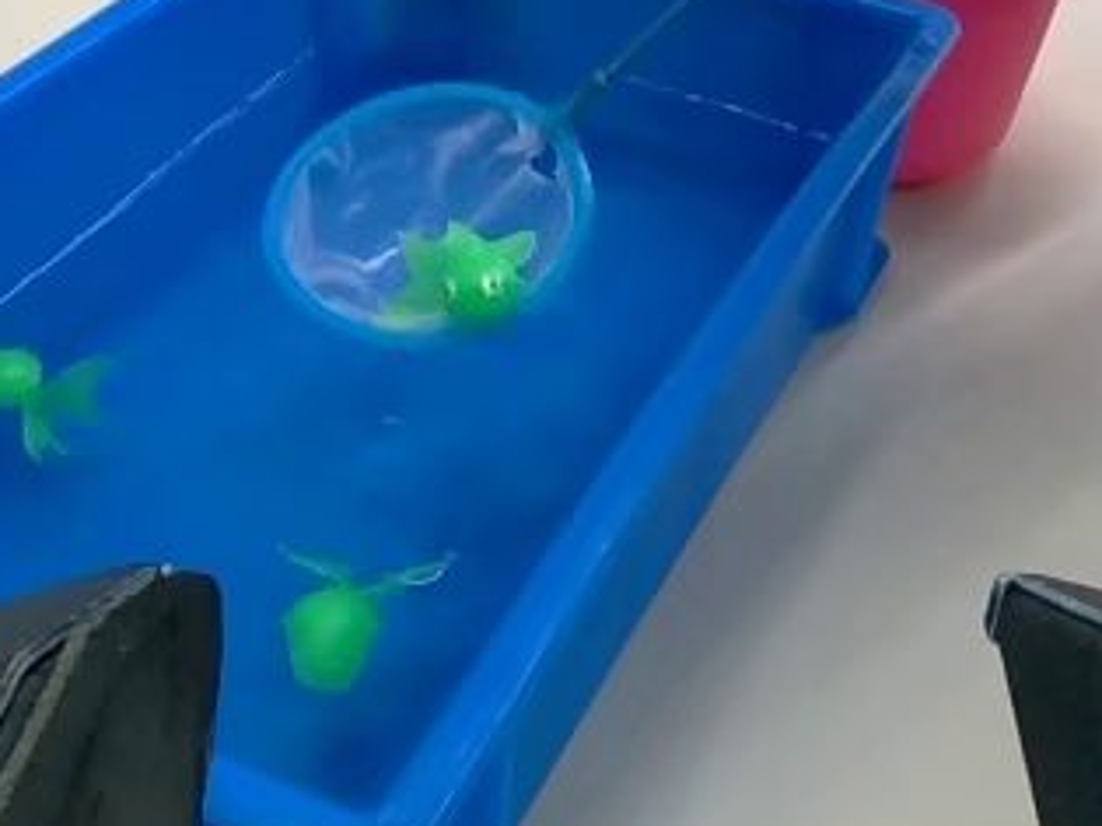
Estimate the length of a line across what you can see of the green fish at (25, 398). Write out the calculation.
Physical span ≈ 1.8 cm
Edge pixels: (21, 437), (31, 354)
Apparent span = √((31 − 21)² + (437 − 354)²) = 84 px
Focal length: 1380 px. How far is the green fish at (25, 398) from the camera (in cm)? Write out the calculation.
Distance from the camera = focal length × physical span / apparent span = 1380 × 1.8 / 84 = 29.6 cm
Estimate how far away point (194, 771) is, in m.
0.09
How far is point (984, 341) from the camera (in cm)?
36.7
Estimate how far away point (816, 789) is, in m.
0.26
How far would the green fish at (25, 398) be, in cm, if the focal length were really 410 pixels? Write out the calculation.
Distance from the camera = focal length × physical span / apparent span = 410 × 1.8 / 84 = 8.8 cm
